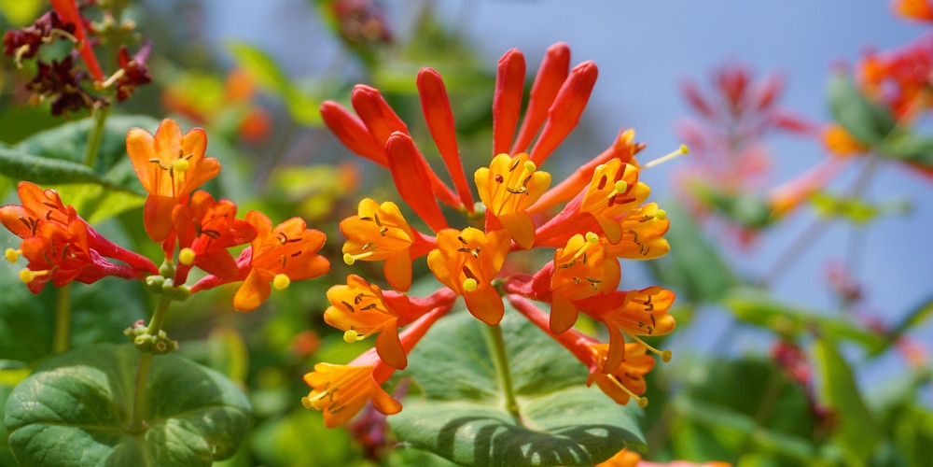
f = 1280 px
The elongated flower tube at pixel (361, 378) measures 1.3 centimetres across.
The width of the flower cluster at pixel (495, 236) is 7.6 centimetres.
From where the picture was taken, the green stem at pixel (146, 366) is about 25.2 centimetres away.
